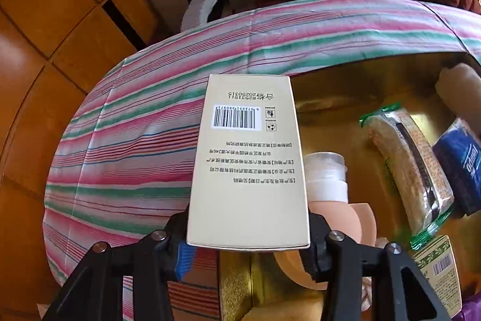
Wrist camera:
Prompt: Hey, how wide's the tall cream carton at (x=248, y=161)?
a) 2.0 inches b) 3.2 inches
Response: a) 2.0 inches

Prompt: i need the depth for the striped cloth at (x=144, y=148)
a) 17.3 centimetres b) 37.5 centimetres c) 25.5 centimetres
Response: c) 25.5 centimetres

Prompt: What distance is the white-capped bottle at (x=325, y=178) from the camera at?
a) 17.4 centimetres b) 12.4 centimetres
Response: b) 12.4 centimetres

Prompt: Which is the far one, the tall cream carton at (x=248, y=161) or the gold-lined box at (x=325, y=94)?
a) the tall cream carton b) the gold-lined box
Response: b) the gold-lined box

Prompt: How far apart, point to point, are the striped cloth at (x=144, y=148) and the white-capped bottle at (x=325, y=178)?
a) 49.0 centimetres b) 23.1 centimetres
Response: b) 23.1 centimetres

